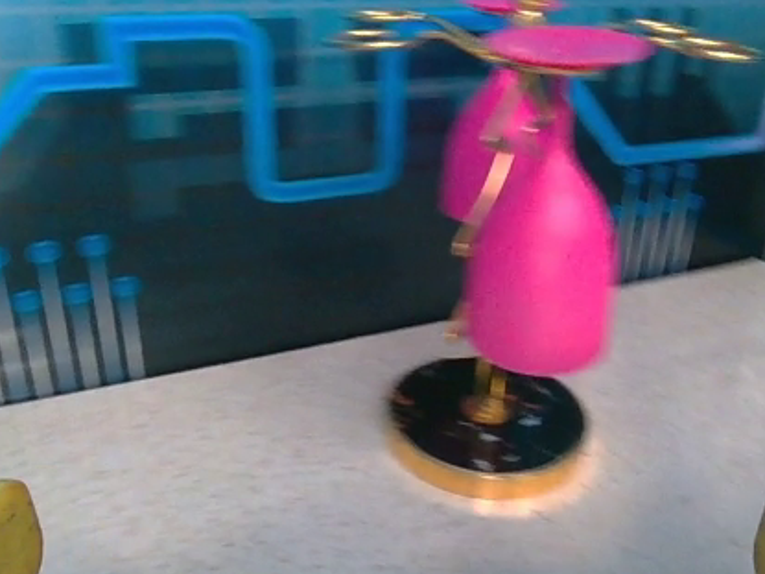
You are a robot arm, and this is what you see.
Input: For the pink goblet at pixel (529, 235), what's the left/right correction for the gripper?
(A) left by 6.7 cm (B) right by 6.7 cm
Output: (B) right by 6.7 cm
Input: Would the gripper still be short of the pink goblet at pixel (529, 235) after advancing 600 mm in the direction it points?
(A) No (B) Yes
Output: (A) No
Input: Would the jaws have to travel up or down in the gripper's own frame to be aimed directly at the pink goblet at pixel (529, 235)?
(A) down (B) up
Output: (A) down
